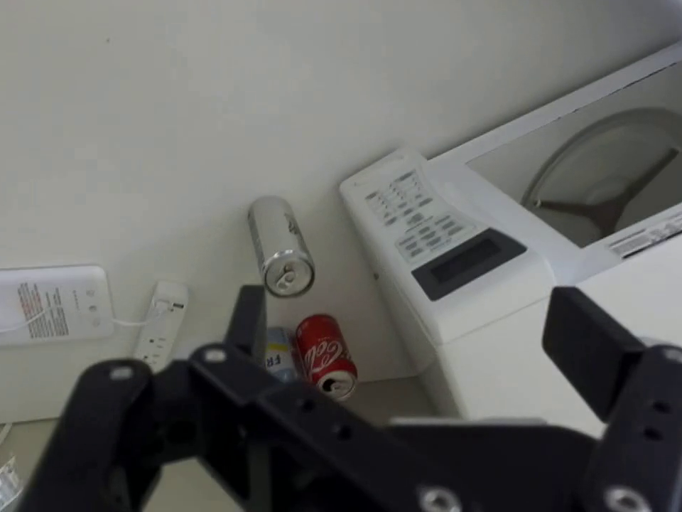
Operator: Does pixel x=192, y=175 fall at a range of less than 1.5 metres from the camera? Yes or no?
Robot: Yes.
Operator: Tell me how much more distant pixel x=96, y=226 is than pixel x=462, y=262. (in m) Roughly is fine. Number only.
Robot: 0.17
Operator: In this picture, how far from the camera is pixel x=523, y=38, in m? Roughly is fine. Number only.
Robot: 0.63
